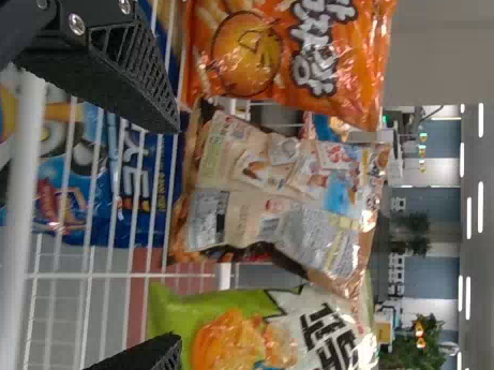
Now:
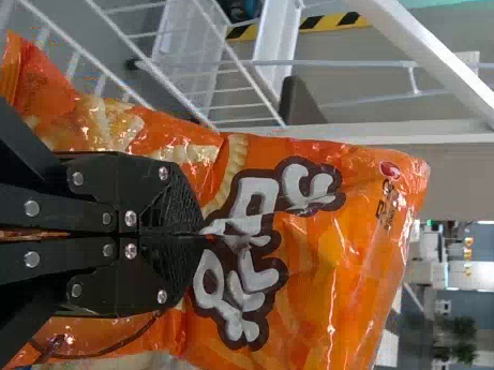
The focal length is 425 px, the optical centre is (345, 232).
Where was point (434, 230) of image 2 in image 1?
[389, 126]
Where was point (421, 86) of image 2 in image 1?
out of view
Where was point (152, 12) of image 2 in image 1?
out of view
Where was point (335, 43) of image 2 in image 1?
out of view
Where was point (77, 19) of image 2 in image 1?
out of view
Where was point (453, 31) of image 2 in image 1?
out of view
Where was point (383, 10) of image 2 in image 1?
out of view
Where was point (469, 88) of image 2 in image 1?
out of view
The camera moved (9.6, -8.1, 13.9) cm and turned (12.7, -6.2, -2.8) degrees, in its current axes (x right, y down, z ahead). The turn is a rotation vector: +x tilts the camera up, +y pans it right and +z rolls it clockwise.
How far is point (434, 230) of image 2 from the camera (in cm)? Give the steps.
Same point in image 1: (389, 126)
Lens distortion: small
Corrected for the turn = (389, 126) rotated by (-12.7, 6.2, 2.8) degrees = (437, 225)
Disparity in y = 225 − 230 = -5 px, too small to triangulate
Estimated depth ≈ 820.6 cm
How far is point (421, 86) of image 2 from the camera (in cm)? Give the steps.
Same point in image 1: out of view, so can't triangulate
Estimated depth ≈ 156.2 cm
